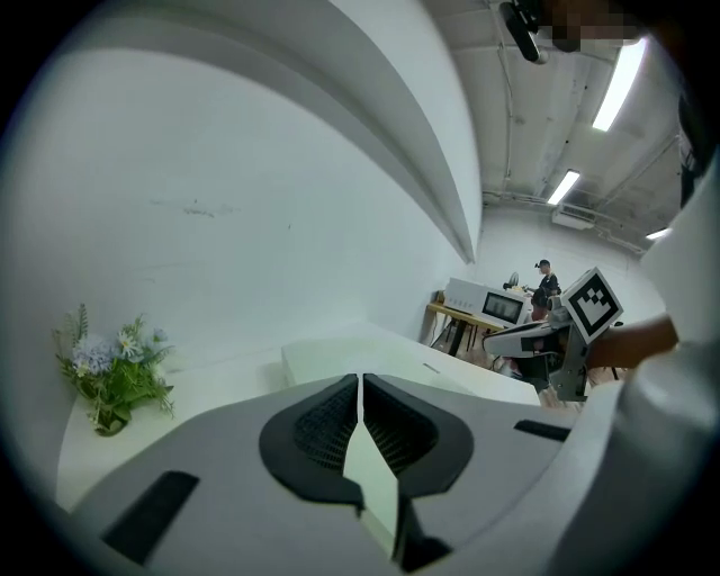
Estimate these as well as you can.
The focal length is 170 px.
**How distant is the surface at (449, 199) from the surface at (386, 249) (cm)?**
Straight line: 70.5 cm.

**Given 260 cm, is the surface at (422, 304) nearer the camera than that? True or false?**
true

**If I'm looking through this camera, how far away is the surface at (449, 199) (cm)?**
Approximately 95.9 cm.

